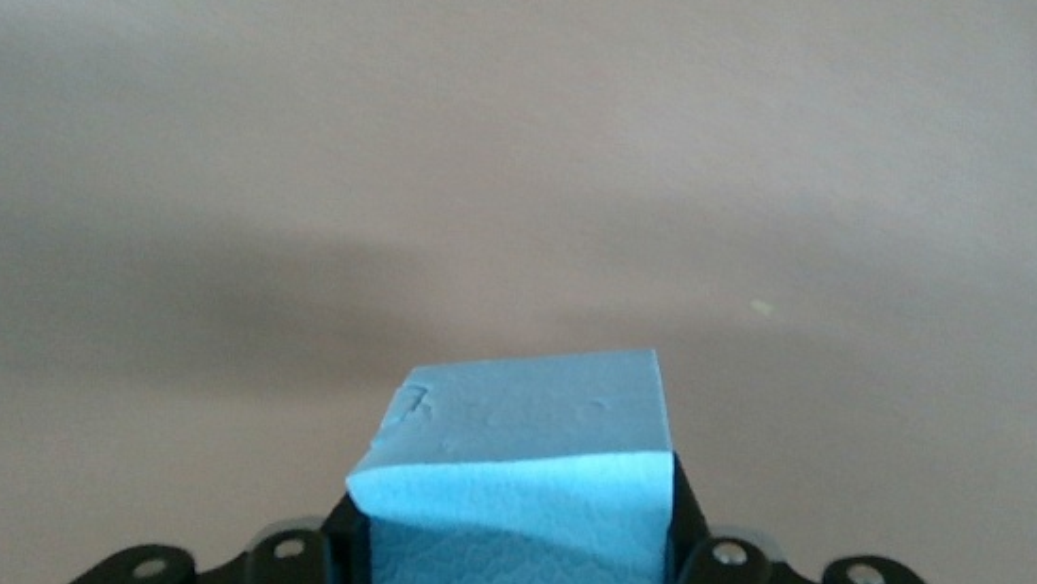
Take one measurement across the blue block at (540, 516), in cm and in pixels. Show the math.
Physical size ≈ 5.0 cm
Opposite edges: (373, 516), (669, 516)
Apparent size = 669 − 373 = 296 px
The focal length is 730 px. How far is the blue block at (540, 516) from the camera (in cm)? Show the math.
Depth = focal length × physical size ÷ apparent size = 730 × 5.0 ÷ 296 = 12.3 cm
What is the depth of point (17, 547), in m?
0.30
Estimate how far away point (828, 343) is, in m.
0.36
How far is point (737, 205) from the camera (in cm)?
33.7
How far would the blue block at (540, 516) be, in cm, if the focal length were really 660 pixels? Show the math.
Depth = focal length × physical size ÷ apparent size = 660 × 5.0 ÷ 296 = 11.1 cm
